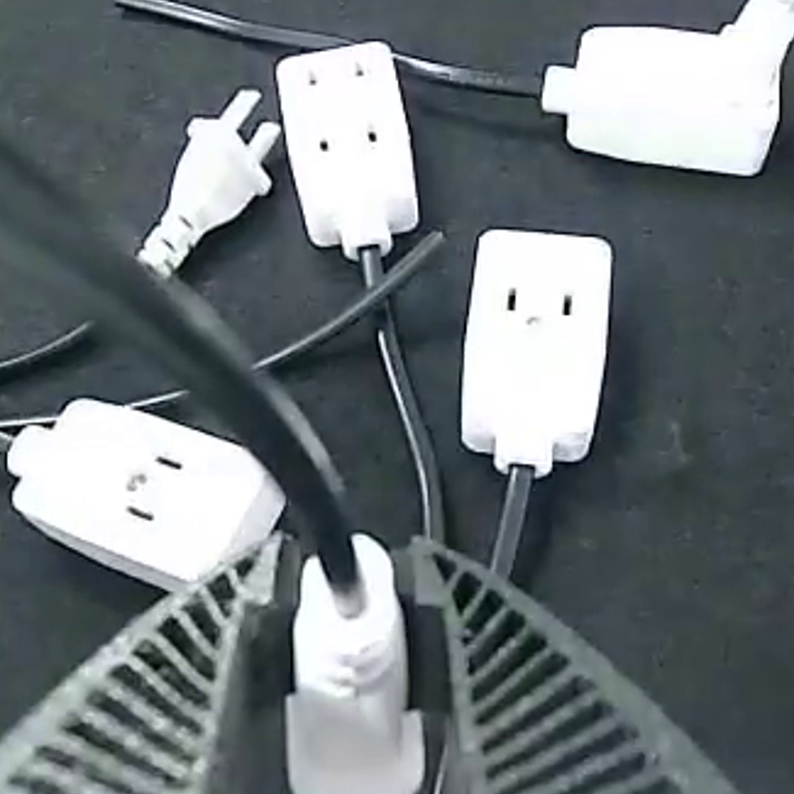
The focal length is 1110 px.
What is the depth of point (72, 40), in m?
0.32
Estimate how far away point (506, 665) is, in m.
0.11
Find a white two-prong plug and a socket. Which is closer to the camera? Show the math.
White two-prong plug: pixel (343, 690), depth: about 11.8 cm
Socket: pixel (536, 335), depth: about 23.4 cm
Compare the depths: 11.8 < 23.4
Closer: white two-prong plug
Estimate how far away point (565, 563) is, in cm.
22.7
